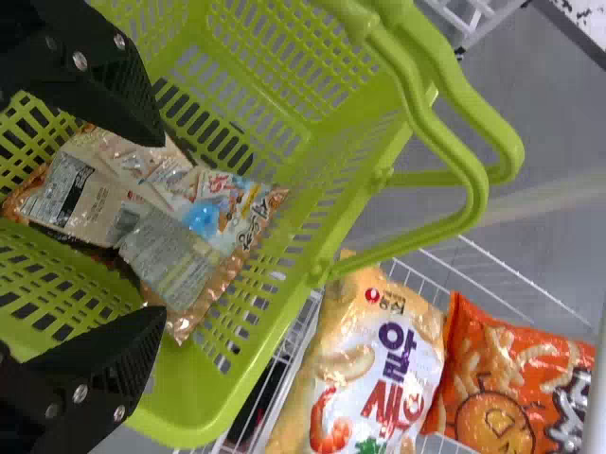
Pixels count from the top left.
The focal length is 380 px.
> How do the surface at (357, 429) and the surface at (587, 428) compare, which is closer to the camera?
the surface at (587, 428)
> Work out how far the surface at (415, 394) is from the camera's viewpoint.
around 37.0 centimeters
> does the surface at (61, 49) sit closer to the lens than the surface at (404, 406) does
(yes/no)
yes
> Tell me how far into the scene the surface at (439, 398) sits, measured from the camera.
around 40.7 centimeters
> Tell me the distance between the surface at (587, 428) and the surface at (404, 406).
around 20.9 centimeters
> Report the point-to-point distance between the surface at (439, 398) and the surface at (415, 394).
around 5.7 centimeters
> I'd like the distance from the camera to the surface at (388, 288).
around 38.7 centimeters
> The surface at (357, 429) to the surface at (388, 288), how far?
around 13.7 centimeters
